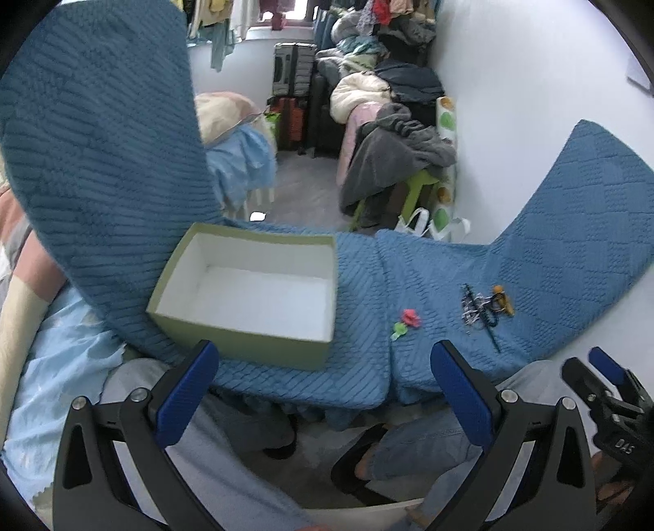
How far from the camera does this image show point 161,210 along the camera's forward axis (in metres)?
0.31

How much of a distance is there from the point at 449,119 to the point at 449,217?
19.08 inches

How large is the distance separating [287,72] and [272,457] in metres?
1.93

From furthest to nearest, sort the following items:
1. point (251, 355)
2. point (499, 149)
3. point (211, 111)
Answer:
point (499, 149) > point (211, 111) > point (251, 355)

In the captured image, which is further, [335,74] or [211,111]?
[335,74]

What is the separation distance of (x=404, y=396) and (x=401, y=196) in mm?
1157

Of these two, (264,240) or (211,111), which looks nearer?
(264,240)

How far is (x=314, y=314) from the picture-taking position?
16.28 inches

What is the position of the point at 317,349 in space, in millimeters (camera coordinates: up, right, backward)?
(-94, -6, -286)

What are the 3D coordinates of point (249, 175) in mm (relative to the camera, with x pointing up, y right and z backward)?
(294, -228, -722)

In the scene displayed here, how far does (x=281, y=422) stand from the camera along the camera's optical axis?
527 millimetres

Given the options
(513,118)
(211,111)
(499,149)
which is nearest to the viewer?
(211,111)

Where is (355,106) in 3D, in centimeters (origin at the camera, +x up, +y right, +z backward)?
(84.0, 16.8, -109.4)

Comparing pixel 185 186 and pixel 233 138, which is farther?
pixel 233 138

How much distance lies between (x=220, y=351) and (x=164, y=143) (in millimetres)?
321

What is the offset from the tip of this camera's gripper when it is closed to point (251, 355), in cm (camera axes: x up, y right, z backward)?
(-8.2, -9.7, -18.9)

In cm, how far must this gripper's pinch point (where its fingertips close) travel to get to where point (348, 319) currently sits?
29.5

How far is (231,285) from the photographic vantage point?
17.00 inches

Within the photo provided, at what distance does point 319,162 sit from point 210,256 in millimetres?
1437

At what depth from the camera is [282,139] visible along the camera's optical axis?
1.64m

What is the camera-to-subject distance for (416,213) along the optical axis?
0.70 m

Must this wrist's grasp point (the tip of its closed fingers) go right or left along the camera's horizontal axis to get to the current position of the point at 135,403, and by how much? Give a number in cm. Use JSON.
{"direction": "left", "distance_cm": 6.2}

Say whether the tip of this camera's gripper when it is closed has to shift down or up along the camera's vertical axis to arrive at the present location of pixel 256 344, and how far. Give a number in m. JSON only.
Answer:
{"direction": "down", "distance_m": 0.055}

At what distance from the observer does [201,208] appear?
1.391ft

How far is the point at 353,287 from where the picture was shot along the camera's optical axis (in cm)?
46.2

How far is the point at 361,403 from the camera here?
1.072ft

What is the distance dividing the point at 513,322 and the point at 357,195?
799 millimetres
